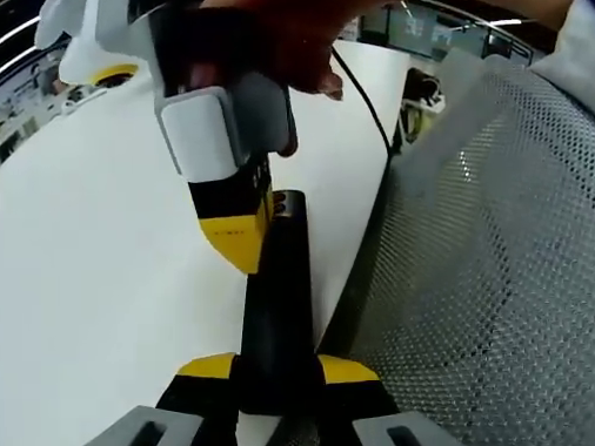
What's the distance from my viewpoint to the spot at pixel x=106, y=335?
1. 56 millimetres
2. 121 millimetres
2. 121 millimetres
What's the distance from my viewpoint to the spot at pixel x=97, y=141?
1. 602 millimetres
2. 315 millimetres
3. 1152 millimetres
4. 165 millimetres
2. 315 millimetres
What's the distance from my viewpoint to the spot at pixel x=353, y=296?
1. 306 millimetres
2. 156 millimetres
2. 156 millimetres
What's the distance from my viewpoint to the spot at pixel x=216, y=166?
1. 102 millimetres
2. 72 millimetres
2. 72 millimetres
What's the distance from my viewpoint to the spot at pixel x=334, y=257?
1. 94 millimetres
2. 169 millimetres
2. 169 millimetres
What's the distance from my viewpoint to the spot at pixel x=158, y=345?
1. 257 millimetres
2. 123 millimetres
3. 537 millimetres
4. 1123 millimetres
2. 123 millimetres
